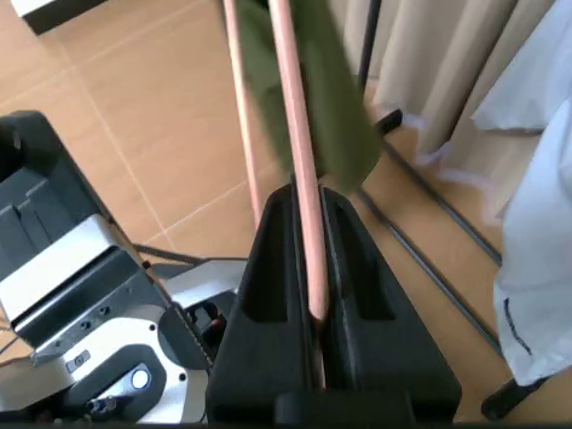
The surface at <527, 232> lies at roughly 55.5 cm from the camera.
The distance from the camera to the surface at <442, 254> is 103.4 cm.
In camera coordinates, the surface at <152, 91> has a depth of 132.9 cm.
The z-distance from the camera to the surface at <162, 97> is 131.3 cm.
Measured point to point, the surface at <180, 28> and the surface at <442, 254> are 117.8 cm apart.
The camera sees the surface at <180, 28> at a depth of 141.8 cm.
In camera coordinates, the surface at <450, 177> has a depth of 109.7 cm.
